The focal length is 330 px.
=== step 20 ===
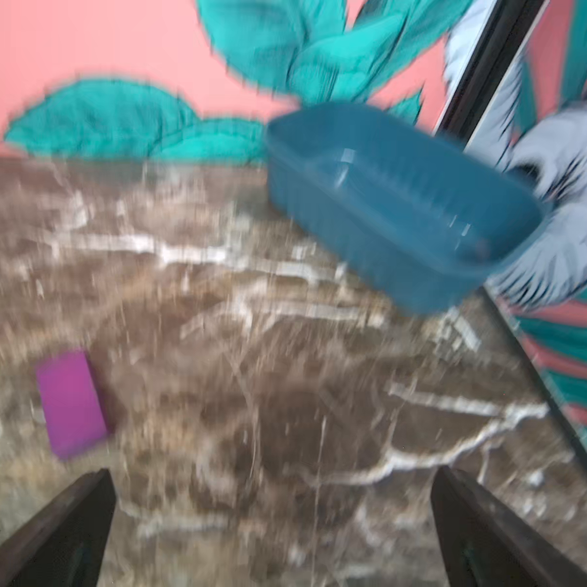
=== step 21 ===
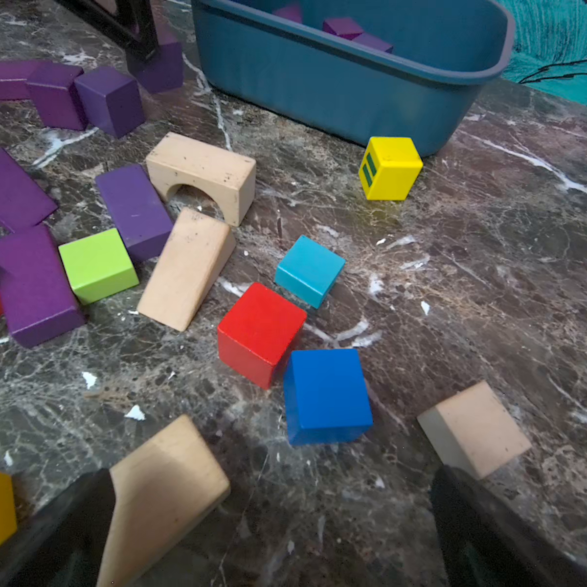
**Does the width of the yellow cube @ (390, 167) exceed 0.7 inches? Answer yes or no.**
yes

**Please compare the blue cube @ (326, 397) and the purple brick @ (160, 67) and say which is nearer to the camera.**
the blue cube

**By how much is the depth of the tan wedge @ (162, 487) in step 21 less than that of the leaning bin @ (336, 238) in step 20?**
7.3 inches

